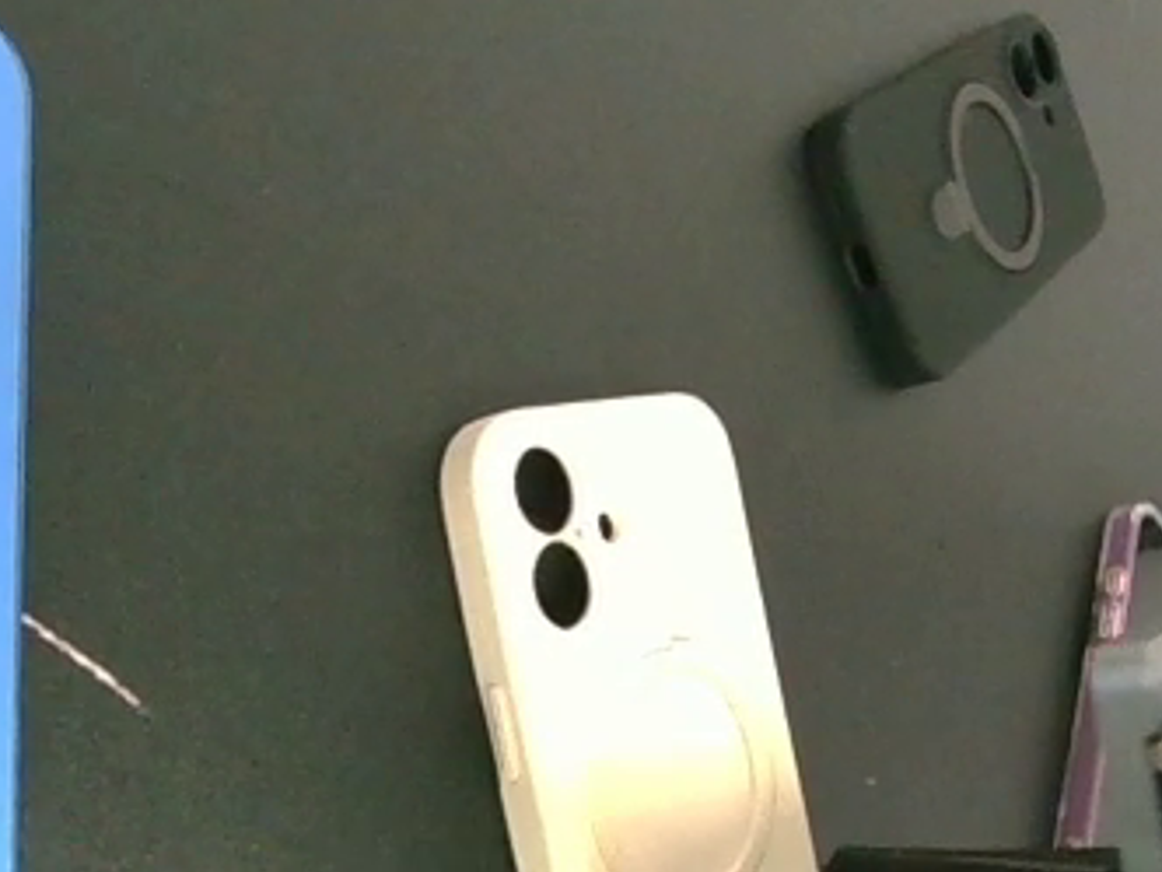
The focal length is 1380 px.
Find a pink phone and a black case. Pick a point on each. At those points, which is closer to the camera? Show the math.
Pink phone: at (1156, 583), depth ≈ 44.6 cm
Black case: at (936, 260), depth ≈ 36.6 cm
Depths: 36.6 < 44.6
Answer: black case
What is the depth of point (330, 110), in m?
0.24
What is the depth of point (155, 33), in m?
0.22
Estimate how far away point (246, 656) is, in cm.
21.7
